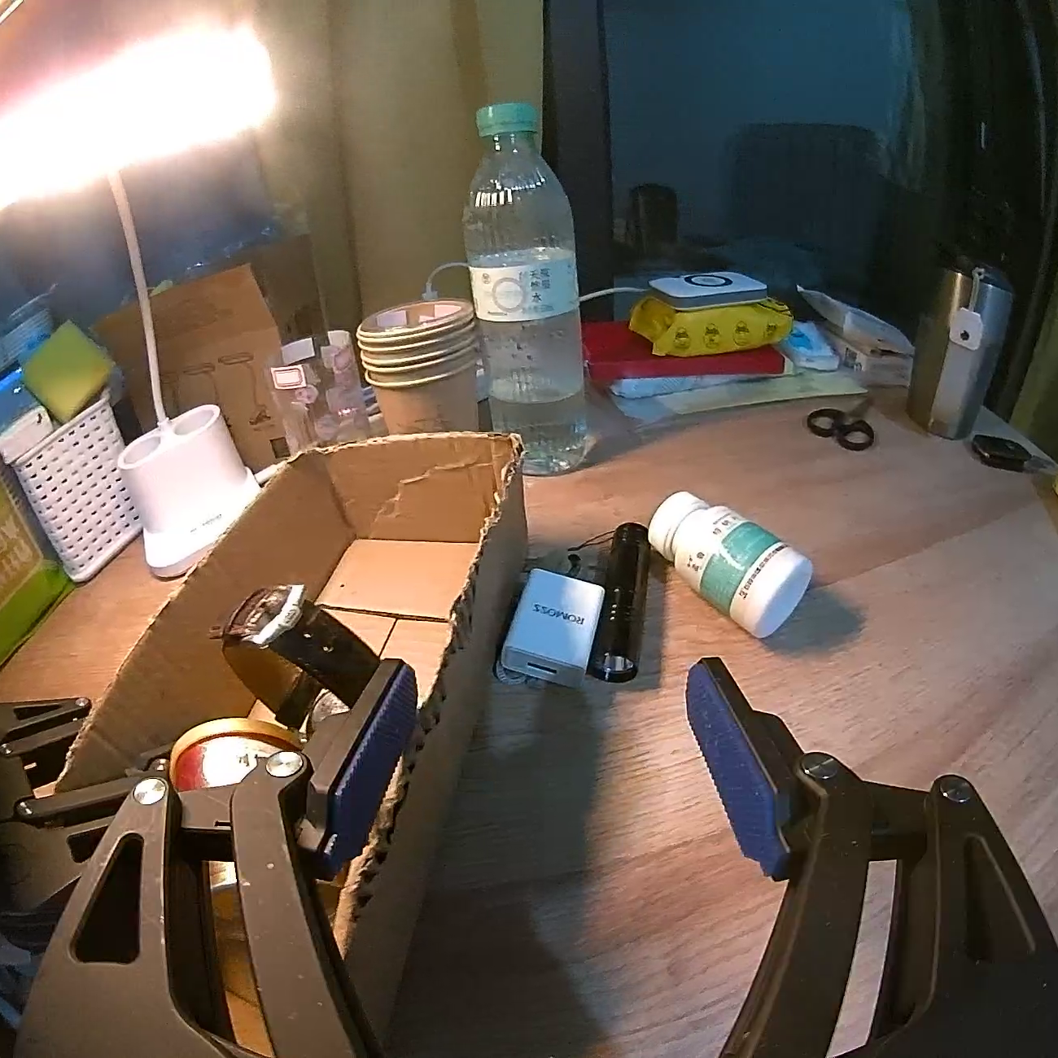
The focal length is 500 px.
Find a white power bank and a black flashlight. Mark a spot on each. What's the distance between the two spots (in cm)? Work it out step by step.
White power bank: at (553, 627), depth ≈ 20.2 cm
Black flashlight: at (618, 603), depth ≈ 21.9 cm
Difference in the image plane ≈ 3.0 cm
Depth difference = 21.9 − 20.2 = 1.7 cm
Straight-line distance = √(difference in the image plane² + depth difference²) = √(3.0² + 1.7²) = 3.4 cm
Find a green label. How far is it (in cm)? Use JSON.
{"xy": [733, 562], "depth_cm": 20.7}
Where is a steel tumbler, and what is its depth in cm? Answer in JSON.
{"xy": [957, 357], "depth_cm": 28.6}
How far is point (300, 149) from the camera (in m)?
0.29
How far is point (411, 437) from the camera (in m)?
0.24
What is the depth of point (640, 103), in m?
0.40
